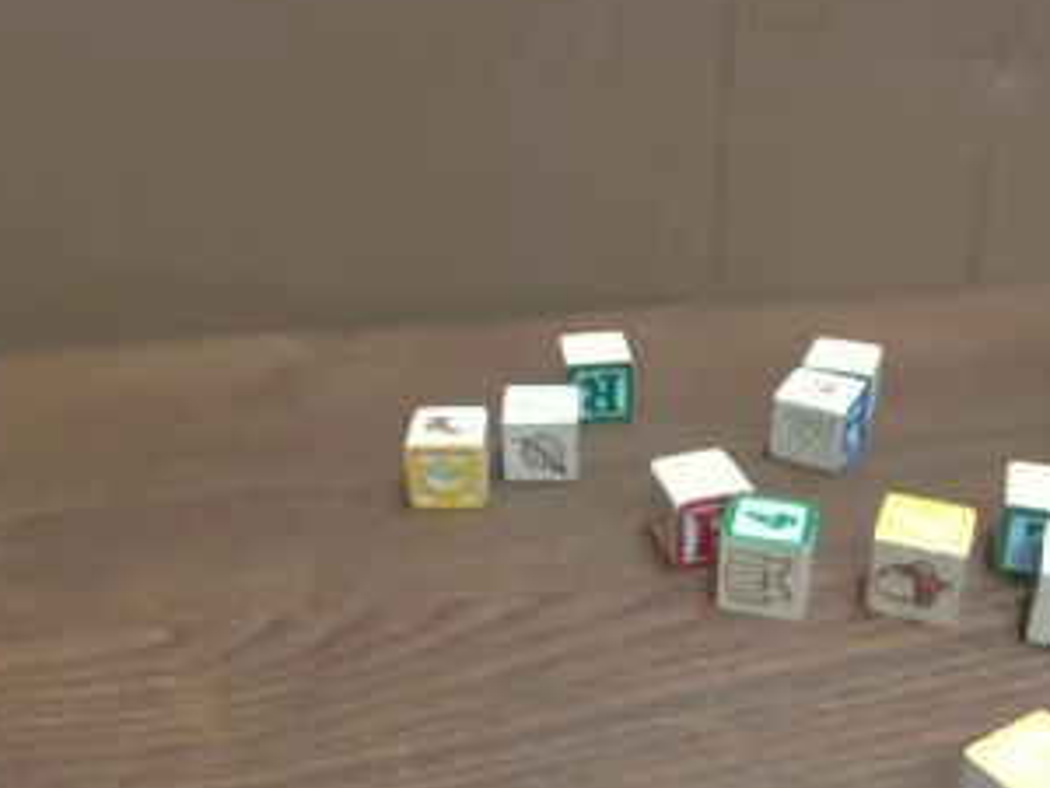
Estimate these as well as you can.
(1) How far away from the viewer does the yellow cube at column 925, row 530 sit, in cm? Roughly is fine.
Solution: 38 cm
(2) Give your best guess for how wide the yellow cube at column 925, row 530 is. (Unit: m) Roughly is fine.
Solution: 0.03 m
